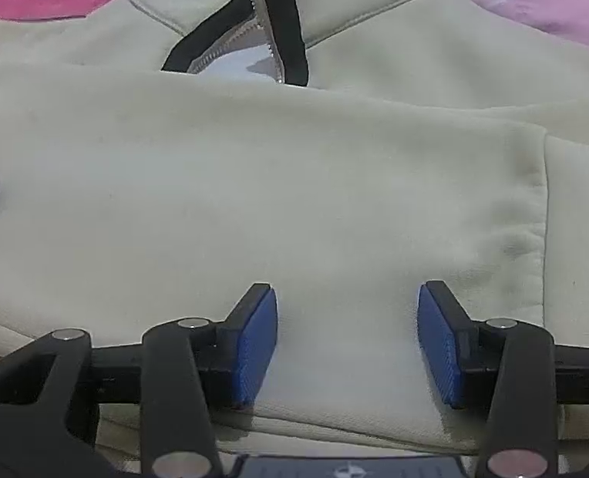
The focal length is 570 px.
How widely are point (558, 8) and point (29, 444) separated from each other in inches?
13.10

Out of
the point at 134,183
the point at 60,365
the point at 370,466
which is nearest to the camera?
the point at 370,466

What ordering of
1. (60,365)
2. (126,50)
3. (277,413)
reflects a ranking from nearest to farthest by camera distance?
(60,365)
(277,413)
(126,50)

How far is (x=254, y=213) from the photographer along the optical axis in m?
0.191

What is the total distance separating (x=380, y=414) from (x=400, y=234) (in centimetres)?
7.3

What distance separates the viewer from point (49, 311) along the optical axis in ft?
0.467

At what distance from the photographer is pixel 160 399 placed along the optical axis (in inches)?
3.03

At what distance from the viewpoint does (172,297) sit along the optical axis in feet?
0.499

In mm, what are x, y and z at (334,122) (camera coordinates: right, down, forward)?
(15, -44, 215)

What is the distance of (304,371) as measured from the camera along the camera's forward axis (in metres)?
0.132

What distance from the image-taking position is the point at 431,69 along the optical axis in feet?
0.815

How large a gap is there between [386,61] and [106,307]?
0.173 m

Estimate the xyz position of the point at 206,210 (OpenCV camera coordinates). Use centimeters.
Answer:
(-2.9, -0.9, 19.3)

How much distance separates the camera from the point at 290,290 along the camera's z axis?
16.4 cm

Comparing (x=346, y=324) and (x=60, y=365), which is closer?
(x=60, y=365)

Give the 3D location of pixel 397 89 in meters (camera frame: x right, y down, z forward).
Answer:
(0.045, -0.066, 0.247)

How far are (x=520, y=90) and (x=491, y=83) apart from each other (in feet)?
0.045

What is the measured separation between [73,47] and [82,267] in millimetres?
187

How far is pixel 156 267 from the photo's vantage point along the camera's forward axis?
0.175 meters

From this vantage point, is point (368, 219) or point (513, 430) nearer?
point (513, 430)

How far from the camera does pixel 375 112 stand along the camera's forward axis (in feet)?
0.703

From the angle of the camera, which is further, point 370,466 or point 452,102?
point 452,102
